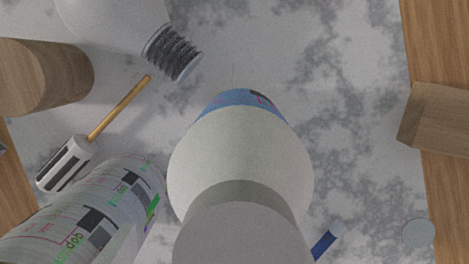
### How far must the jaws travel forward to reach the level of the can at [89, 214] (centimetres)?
0.8 centimetres

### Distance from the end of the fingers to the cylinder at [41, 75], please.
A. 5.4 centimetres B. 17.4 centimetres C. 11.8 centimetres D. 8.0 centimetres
C

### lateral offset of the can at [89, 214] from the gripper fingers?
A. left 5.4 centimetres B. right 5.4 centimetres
A

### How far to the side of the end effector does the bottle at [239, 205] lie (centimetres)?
right 1.2 centimetres

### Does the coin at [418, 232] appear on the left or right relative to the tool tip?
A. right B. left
A

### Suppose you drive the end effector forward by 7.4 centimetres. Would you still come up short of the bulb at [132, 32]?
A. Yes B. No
B

